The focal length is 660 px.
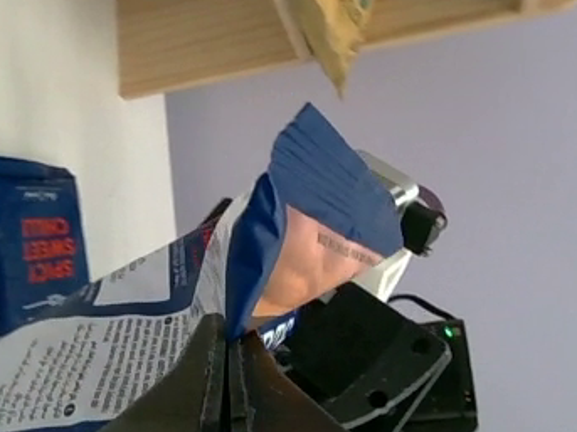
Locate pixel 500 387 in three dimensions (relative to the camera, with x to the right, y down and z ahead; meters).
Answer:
(0.255, 0.208, 0.801)

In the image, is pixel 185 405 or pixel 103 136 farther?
pixel 103 136

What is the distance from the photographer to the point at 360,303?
313 millimetres

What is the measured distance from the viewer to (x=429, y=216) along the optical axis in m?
0.33

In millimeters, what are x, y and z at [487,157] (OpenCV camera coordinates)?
(246, -72, 841)

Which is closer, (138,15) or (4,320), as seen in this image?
(4,320)

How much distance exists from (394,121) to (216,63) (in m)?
0.28

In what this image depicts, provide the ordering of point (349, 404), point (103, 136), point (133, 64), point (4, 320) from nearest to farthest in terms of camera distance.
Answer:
point (349, 404) → point (4, 320) → point (103, 136) → point (133, 64)

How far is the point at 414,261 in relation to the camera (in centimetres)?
84.0

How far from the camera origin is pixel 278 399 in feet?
0.31

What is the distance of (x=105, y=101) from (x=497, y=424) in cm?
58.7

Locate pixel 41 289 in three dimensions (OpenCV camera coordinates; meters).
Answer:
(-0.181, 0.054, 0.466)

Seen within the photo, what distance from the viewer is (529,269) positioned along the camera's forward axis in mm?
814

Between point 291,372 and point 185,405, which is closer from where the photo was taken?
point 185,405

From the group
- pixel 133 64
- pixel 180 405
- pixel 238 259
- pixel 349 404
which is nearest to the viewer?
pixel 180 405

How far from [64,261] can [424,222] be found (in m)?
0.30

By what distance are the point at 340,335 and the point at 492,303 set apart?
557mm

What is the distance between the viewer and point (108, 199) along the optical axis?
2.114 ft

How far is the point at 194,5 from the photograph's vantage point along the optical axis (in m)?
0.72

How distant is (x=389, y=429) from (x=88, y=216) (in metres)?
0.40

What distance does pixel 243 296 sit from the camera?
13.3 centimetres

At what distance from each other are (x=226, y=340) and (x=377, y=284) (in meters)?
0.22

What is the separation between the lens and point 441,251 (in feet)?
2.75
